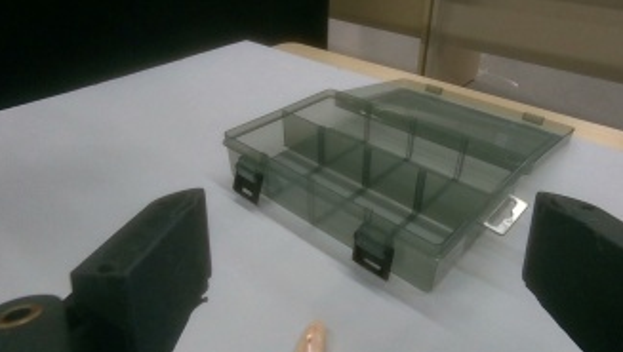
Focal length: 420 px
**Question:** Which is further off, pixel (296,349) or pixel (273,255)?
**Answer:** pixel (273,255)

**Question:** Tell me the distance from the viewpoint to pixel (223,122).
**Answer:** 17.5 inches

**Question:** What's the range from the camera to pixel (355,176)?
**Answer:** 13.4 inches

